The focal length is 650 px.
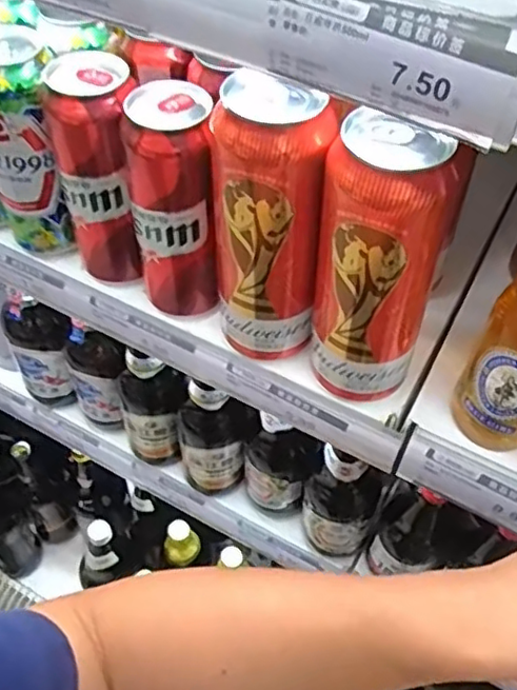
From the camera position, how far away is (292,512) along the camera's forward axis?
0.737 m

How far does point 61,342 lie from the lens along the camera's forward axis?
2.517 ft

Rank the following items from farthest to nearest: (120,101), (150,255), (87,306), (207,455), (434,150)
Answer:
(207,455), (87,306), (150,255), (120,101), (434,150)

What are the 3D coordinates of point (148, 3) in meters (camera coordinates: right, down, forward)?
(-0.052, -0.163, 0.310)

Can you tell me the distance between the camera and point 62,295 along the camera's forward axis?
1.875ft

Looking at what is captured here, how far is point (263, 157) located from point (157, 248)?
0.434 ft

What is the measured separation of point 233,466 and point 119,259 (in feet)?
0.975

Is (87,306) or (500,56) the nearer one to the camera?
(500,56)

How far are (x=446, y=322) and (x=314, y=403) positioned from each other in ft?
0.420

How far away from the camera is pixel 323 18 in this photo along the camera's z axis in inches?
10.33

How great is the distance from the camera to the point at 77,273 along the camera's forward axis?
0.559 meters

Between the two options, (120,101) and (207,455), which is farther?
(207,455)

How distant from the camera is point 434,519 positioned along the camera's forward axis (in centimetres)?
57.5

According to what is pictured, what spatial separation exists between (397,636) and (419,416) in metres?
0.188

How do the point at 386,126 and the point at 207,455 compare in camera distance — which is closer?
the point at 386,126

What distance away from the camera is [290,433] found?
25.31 inches

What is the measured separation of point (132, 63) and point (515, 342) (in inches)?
13.08

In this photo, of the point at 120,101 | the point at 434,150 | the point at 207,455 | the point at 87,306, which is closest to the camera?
the point at 434,150

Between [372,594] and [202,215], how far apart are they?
0.259 metres

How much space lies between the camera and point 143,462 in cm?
79.2

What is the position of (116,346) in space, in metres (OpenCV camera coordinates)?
(-0.158, 0.001, 0.736)

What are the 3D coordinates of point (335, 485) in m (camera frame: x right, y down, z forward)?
(0.073, 0.132, 0.617)

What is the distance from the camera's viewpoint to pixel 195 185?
424 mm
